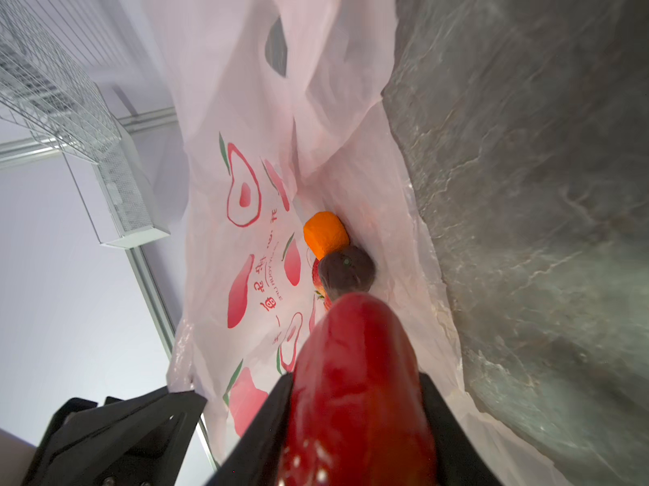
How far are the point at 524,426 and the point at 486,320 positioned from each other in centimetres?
6.3

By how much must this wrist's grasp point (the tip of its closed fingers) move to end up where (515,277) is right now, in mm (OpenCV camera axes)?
(79, -33, 23)

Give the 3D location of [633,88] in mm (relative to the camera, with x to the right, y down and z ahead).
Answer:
(81, -38, 62)

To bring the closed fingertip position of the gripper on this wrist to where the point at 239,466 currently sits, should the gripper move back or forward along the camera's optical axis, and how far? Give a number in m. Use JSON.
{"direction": "back", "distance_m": 0.034}

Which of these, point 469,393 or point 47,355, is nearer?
point 469,393

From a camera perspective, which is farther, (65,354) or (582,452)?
(65,354)

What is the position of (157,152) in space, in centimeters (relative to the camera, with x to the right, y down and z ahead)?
(-44.3, -23.0, 78.1)

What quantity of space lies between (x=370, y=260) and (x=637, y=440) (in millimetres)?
204

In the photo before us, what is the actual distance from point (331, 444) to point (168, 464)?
0.588ft

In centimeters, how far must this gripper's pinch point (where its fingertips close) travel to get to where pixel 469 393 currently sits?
14.8

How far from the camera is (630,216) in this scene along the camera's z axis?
0.235ft

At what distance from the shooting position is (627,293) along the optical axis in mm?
79

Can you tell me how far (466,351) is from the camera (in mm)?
177

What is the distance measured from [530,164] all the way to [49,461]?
27.8 centimetres

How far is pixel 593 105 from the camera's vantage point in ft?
0.231

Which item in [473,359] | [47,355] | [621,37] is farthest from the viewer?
[47,355]

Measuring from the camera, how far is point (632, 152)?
0.218ft

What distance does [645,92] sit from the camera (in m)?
0.060

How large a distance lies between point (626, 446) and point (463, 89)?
0.149 meters

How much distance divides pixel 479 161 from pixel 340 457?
0.115 meters

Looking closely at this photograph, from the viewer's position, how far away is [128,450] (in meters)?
0.187

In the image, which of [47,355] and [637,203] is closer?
[637,203]

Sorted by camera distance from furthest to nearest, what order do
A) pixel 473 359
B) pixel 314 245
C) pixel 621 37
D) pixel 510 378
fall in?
pixel 314 245, pixel 473 359, pixel 510 378, pixel 621 37

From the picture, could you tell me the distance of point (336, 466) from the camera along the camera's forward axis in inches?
2.48

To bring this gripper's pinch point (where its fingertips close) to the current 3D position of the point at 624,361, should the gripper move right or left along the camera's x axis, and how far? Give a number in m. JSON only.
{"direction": "right", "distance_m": 0.097}

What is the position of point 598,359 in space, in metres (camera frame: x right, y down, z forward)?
(0.105, 0.042, 0.095)

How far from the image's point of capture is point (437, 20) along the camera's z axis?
10.8 cm
